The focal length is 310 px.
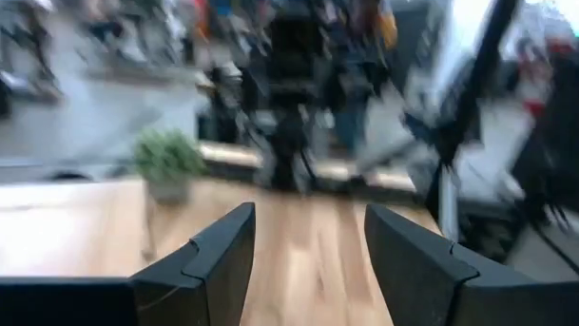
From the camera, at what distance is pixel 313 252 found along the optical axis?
1.830ft

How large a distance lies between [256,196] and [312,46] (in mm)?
440

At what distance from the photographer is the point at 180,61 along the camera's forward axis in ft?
16.588

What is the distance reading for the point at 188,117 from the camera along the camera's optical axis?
3.429 meters

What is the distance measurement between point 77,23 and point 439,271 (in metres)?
6.011

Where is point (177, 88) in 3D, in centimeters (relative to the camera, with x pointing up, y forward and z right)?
(103.7, 429.2, -157.1)

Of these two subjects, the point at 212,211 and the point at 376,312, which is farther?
the point at 212,211

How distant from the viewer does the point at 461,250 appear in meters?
0.070

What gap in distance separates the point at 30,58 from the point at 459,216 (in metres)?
4.686

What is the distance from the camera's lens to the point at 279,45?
0.328 meters

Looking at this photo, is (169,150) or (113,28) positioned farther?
(113,28)

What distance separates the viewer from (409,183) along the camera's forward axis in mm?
815

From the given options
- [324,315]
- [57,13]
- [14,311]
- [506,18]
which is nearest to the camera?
[14,311]

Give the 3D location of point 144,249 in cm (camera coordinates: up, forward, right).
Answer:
(-9.0, 31.7, -15.0)

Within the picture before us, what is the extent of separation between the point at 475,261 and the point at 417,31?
456.6cm

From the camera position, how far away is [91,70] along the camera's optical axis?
177.87 inches

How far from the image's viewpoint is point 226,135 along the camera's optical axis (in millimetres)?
2189

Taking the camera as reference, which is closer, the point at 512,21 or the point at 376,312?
the point at 376,312

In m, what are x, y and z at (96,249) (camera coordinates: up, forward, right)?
(-0.088, 0.307, -0.196)

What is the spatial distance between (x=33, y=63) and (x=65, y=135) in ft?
5.470

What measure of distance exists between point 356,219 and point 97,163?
232.0 centimetres

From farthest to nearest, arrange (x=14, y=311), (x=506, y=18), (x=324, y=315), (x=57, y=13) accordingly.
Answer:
(x=57, y=13)
(x=506, y=18)
(x=324, y=315)
(x=14, y=311)

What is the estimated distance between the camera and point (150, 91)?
4044 mm
